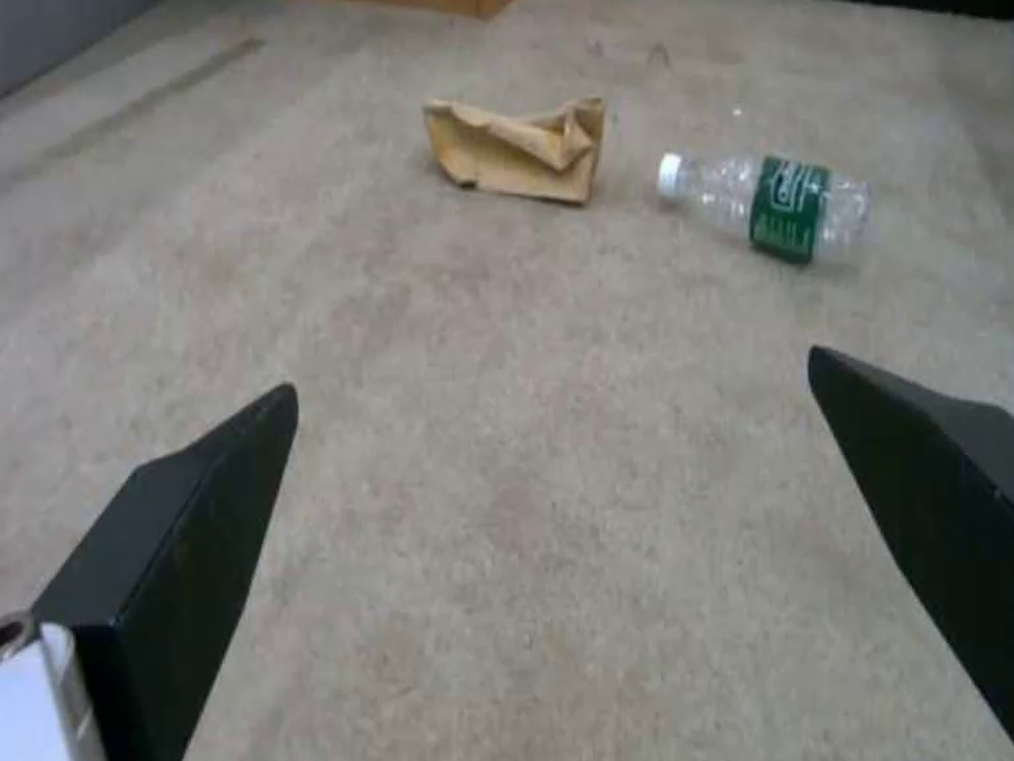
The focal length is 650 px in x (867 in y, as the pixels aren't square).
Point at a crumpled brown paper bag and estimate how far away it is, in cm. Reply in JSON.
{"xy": [518, 149], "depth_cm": 63.1}
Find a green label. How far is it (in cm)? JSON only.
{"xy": [772, 207], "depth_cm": 54.3}
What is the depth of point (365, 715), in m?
0.296
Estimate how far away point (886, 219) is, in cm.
61.5
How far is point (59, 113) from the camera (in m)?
0.775
